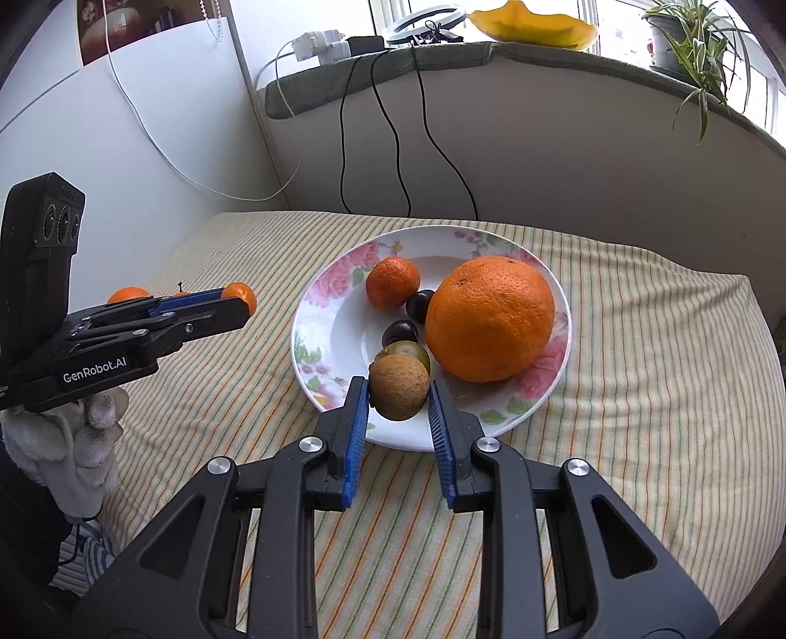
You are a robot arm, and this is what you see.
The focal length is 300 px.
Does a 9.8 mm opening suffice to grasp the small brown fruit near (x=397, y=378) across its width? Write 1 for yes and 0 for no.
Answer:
0
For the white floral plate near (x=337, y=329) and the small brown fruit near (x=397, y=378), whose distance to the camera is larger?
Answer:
white floral plate
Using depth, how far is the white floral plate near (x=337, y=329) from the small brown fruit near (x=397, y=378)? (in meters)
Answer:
0.11
